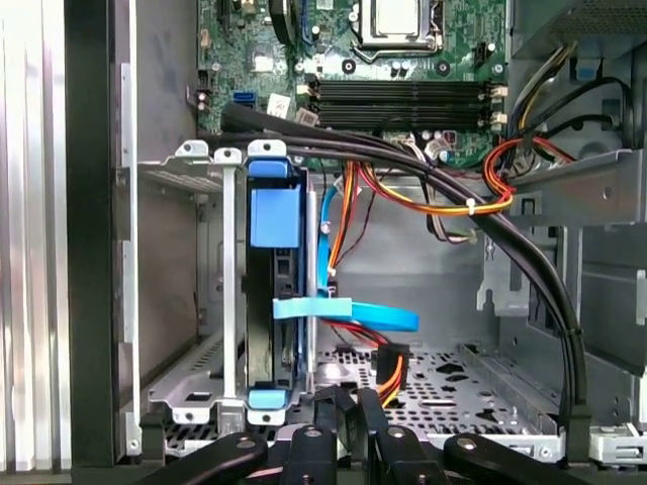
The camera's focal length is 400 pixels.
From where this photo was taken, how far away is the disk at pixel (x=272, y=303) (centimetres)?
18.7
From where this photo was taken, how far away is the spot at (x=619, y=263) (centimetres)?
19.7
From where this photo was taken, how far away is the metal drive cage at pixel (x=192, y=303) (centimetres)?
31.6
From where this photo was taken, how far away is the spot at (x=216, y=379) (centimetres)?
21.9
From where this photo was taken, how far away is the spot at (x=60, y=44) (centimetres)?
33.8
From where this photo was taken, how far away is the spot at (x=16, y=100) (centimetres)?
33.9
